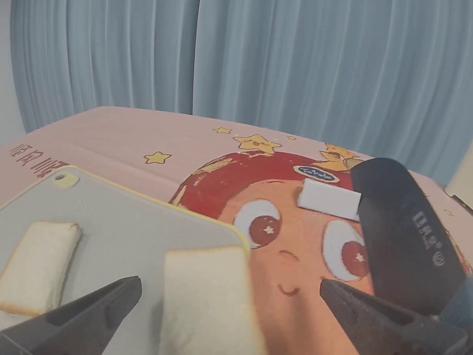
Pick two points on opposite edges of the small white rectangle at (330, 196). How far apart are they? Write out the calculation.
Actual size ≈ 2.8 cm
Edge pixels: (326, 214), (333, 186)
Size in pixels = sqrt((333 - 326)^2 + (214 - 186)^2) = 29 px
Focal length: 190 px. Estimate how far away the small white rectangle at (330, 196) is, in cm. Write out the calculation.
Depth = focal length * actual size / size in pixels = 190 * 2.8 / 29 = 18.3 cm
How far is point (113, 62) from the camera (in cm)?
94.1
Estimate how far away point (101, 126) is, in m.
0.337
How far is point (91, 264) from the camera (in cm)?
10.6
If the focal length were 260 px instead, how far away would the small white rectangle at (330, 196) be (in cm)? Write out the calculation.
Depth = focal length * actual size / size in pixels = 260 * 2.8 / 29 = 25.1 cm
